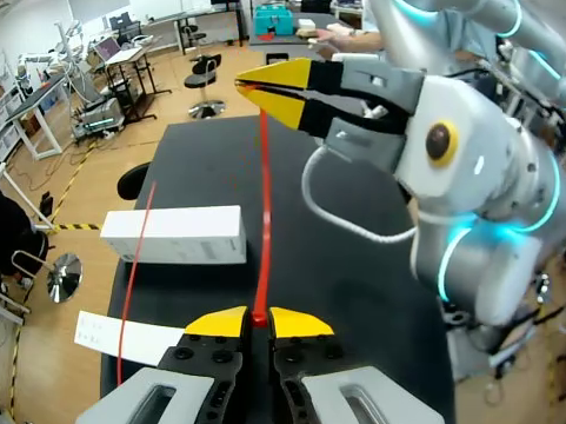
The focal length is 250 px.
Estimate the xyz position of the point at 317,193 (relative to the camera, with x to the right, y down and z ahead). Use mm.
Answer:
(83, -43, 598)

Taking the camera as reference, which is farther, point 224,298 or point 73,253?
point 73,253

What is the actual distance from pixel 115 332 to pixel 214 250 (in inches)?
9.01

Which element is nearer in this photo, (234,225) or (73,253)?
(234,225)

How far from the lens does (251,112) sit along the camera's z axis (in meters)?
2.290

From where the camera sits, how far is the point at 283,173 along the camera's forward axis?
2.090ft

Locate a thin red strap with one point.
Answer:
(264, 206)

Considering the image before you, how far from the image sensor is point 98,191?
1630 mm

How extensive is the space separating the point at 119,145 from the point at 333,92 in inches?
99.05

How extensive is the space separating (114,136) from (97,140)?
0.800 feet

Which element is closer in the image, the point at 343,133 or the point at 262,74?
the point at 262,74

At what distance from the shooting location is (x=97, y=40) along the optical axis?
3.075 metres

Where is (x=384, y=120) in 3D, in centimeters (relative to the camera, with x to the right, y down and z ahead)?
(7.3, -6.4, 16.0)

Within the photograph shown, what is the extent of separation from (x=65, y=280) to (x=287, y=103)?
1797 mm

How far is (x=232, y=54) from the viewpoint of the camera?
3.410 meters

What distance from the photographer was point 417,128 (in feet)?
0.478

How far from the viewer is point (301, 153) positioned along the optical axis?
27.04 inches

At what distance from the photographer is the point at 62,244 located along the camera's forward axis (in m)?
1.312
